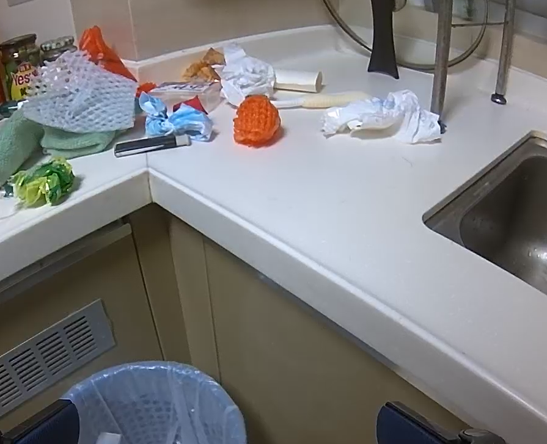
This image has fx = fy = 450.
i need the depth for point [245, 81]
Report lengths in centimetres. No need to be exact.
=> 58 cm.
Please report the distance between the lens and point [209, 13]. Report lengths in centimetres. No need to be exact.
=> 67 cm.
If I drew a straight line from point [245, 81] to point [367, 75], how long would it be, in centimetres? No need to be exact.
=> 26 cm.
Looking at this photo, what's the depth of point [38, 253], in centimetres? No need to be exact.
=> 38 cm.
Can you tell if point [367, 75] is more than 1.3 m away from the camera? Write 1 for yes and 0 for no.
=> 0
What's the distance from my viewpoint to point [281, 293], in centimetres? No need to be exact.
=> 40 cm.
